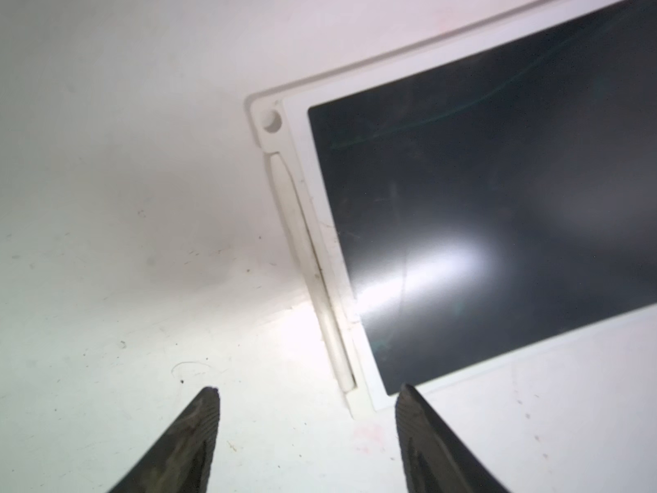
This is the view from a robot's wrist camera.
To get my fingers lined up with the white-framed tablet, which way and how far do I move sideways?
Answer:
Left: 12 millimetres
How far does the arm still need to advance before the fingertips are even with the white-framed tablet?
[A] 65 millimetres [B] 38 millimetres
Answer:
[A]
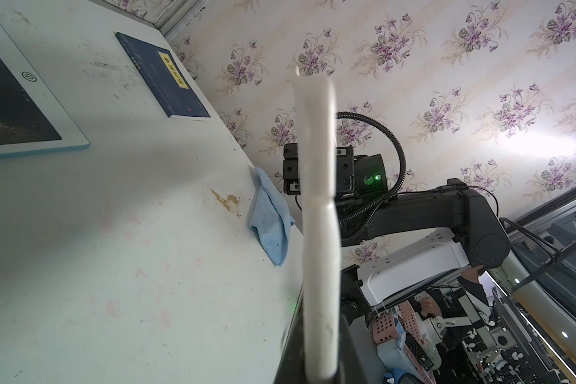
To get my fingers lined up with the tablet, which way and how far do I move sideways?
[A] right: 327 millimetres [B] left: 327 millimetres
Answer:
[B]
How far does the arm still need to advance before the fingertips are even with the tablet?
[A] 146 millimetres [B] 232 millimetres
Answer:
[B]
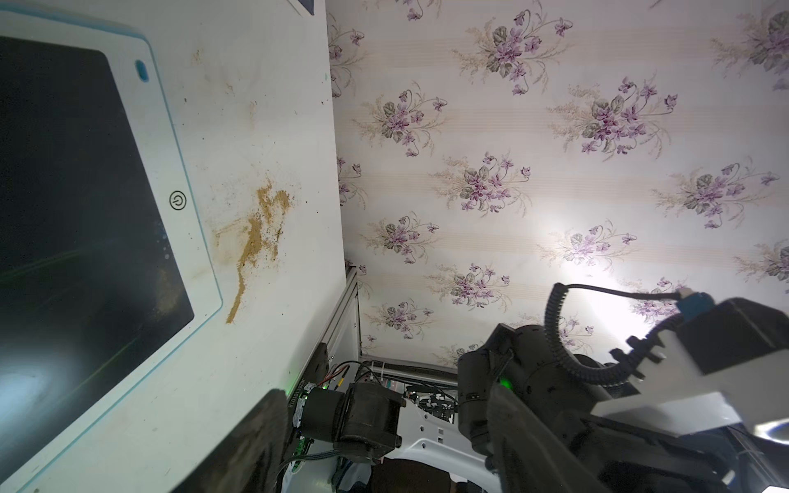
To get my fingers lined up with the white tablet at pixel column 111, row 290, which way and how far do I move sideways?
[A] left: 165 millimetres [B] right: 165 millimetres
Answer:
[A]
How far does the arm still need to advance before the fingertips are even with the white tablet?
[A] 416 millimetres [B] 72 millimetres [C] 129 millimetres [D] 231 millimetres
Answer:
[B]
